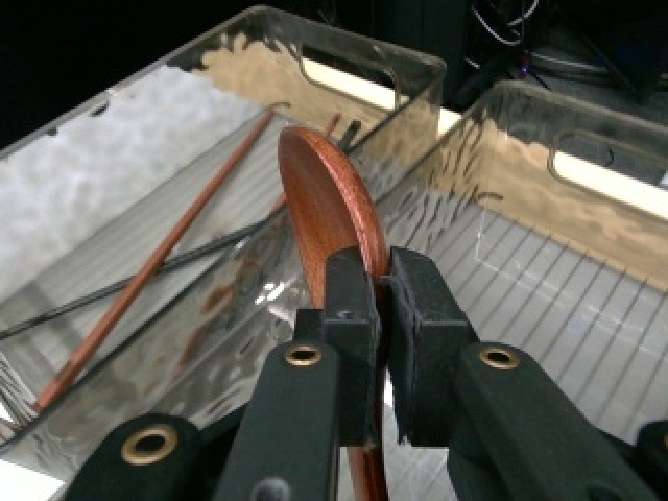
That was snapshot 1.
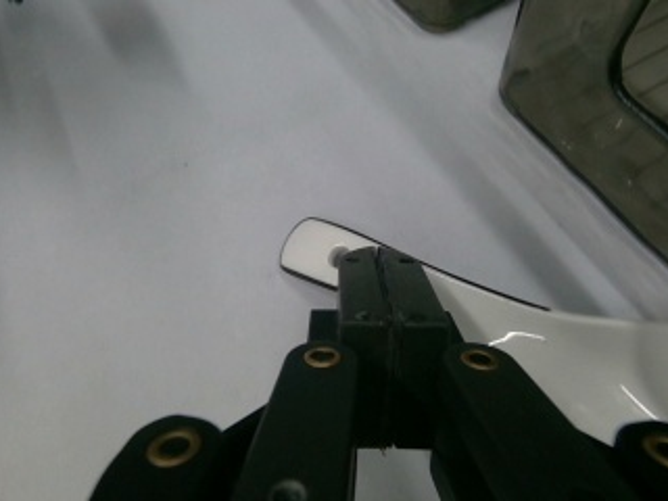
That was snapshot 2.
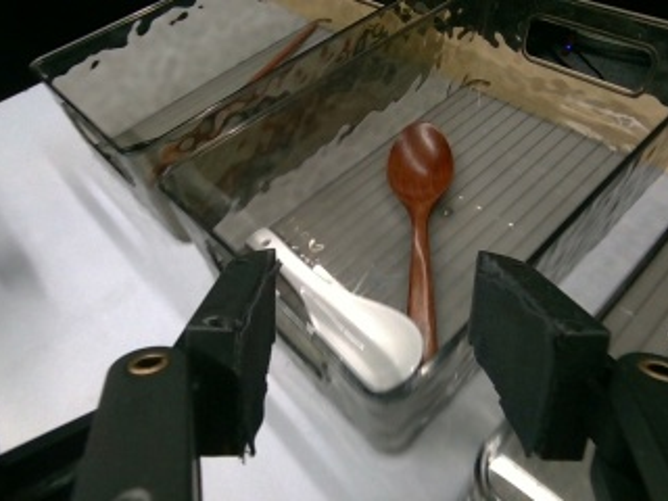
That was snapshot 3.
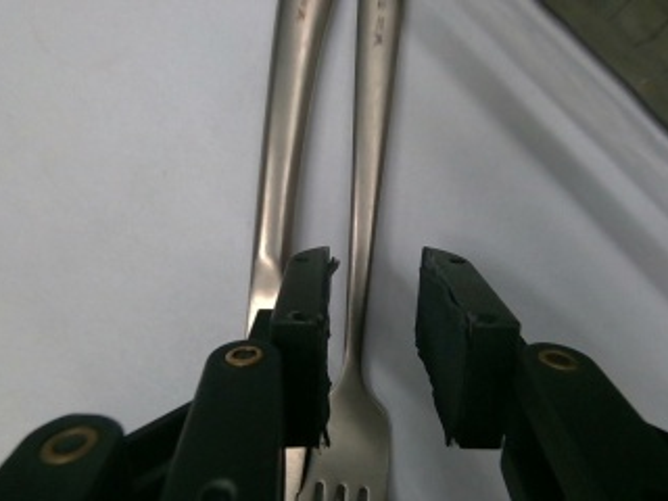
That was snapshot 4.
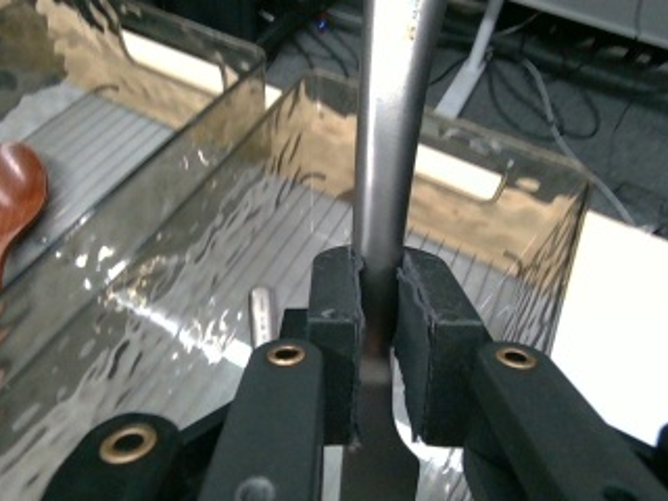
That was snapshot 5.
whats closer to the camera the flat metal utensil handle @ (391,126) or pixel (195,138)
the flat metal utensil handle @ (391,126)

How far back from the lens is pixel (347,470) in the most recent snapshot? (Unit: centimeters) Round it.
9 cm

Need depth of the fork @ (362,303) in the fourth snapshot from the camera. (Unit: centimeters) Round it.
12 cm

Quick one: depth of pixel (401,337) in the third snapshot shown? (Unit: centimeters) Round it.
22 cm

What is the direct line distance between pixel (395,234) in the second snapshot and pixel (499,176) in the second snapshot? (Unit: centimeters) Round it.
4 cm

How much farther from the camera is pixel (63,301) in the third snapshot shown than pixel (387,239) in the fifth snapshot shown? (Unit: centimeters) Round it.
19 cm

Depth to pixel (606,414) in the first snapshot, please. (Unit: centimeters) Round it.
19 cm

